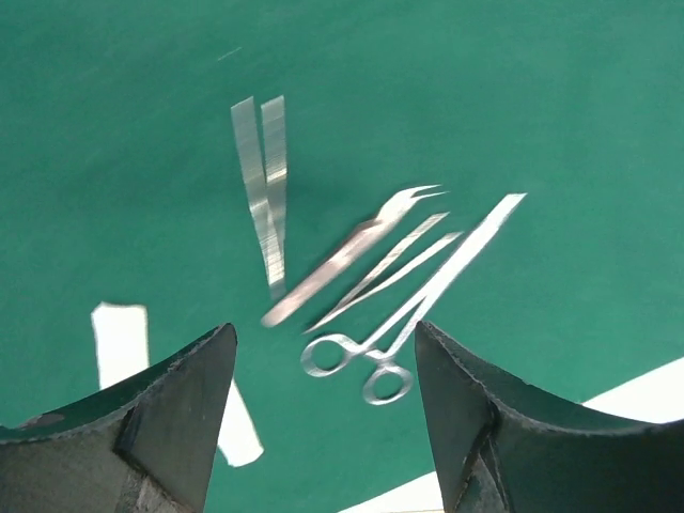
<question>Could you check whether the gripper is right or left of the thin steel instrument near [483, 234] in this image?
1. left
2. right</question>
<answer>1</answer>
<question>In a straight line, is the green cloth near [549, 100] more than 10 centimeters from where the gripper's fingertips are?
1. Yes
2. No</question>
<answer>1</answer>
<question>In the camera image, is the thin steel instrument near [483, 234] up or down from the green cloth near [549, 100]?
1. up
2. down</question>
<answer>2</answer>
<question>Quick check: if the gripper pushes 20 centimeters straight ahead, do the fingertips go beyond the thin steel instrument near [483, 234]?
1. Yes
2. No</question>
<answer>1</answer>
